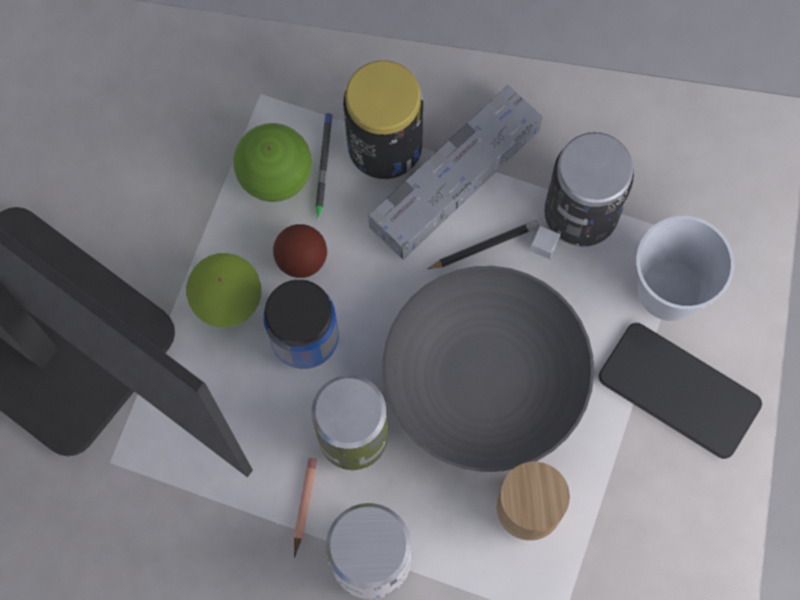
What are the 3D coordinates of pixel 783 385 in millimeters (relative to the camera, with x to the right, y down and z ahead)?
(531, 118, 2249)

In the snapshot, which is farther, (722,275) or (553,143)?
(553,143)

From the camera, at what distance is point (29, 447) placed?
1544 mm

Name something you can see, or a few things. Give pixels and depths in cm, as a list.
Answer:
- pen [304,503]: 152.0 cm
- cube [544,242]: 157.4 cm

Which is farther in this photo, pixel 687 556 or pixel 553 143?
pixel 553 143

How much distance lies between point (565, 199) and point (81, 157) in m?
0.49

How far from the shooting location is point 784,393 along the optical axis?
2.25m

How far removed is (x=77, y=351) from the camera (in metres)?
1.56

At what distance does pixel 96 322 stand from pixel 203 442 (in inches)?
11.39

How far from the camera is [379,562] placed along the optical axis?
1.40 m

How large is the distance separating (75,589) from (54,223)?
36.0 cm

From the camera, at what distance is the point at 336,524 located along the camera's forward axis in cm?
141.3

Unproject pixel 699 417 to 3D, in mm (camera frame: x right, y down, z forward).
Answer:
(284, 111, 1540)

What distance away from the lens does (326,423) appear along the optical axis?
1.43 metres

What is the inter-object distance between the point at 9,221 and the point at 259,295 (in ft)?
0.87

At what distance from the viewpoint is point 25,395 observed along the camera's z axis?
1548 mm

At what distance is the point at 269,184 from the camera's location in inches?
61.14
